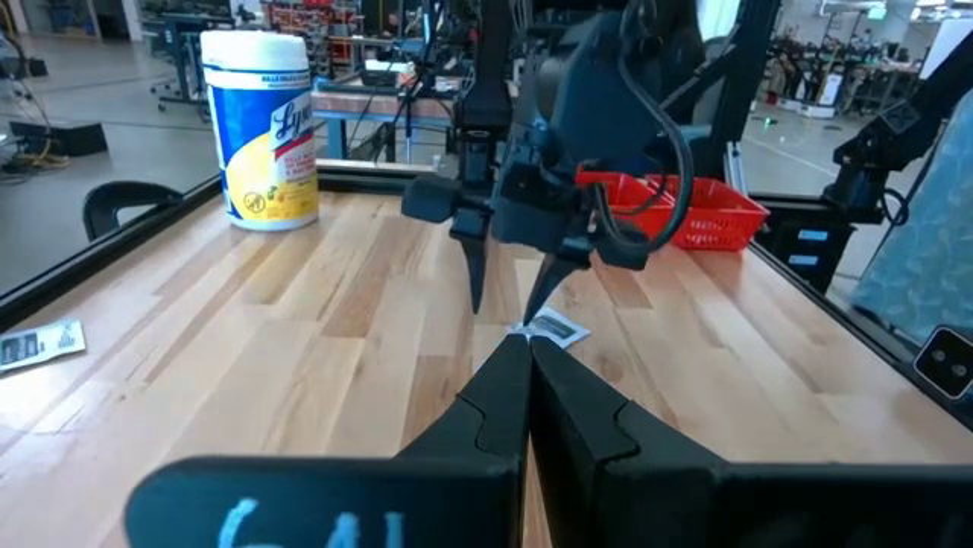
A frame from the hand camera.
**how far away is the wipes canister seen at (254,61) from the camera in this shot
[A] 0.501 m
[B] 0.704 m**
A

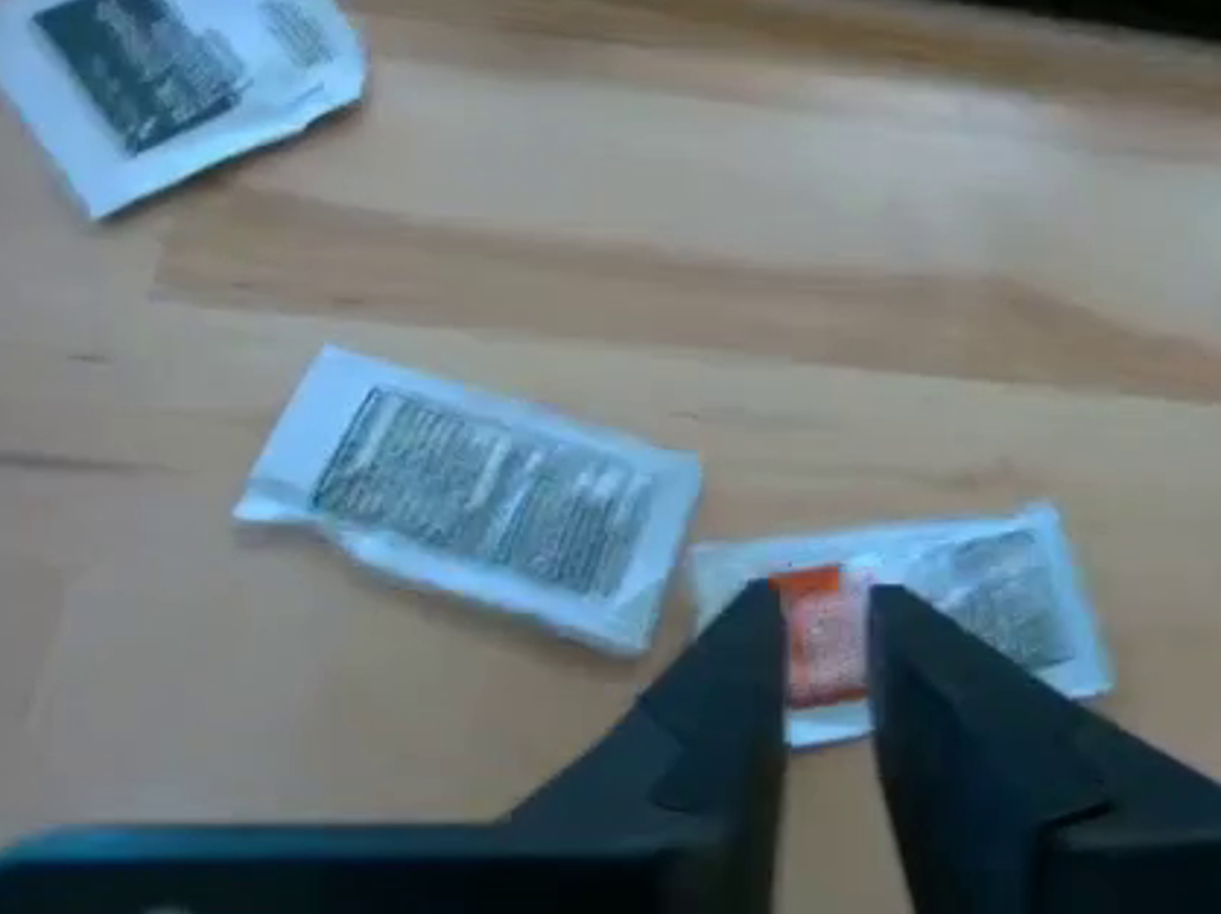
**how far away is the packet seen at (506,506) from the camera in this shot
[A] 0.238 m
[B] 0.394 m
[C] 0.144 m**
C

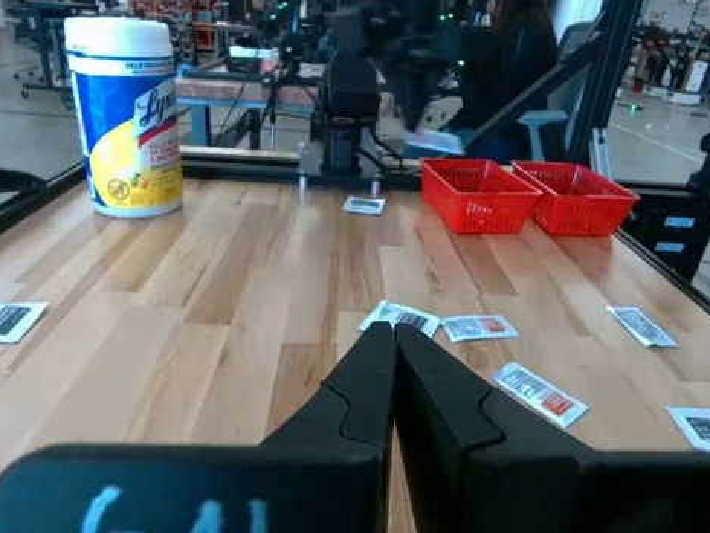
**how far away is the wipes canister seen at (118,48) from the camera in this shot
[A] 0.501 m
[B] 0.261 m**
A

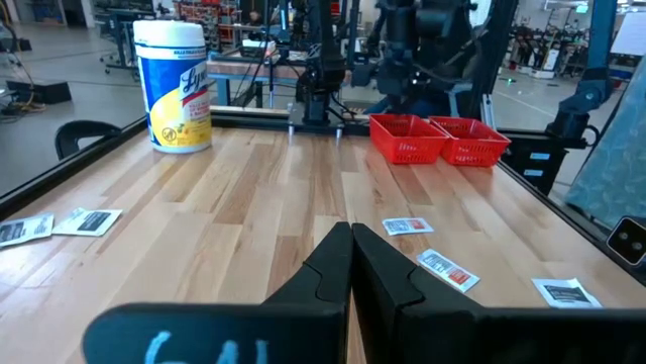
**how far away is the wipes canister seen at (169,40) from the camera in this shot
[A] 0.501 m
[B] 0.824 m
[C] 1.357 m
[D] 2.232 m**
A

